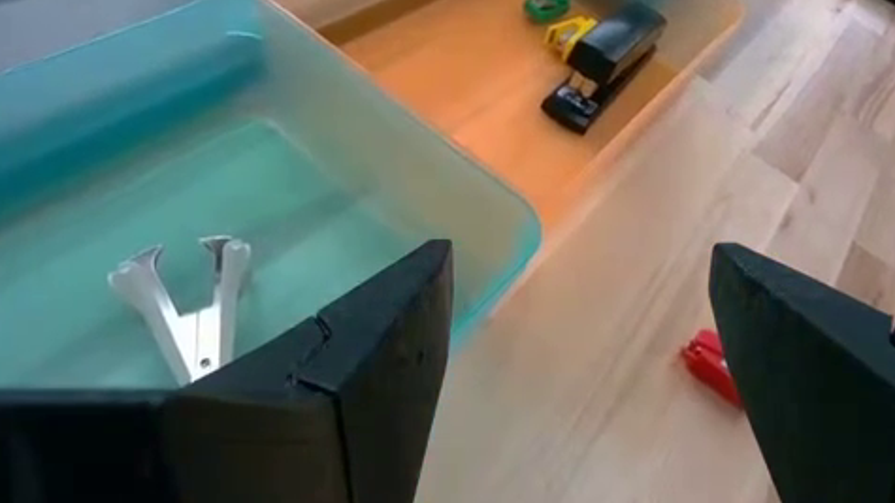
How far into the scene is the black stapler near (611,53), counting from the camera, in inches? 14.4
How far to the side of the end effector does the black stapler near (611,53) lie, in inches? right: 1.5
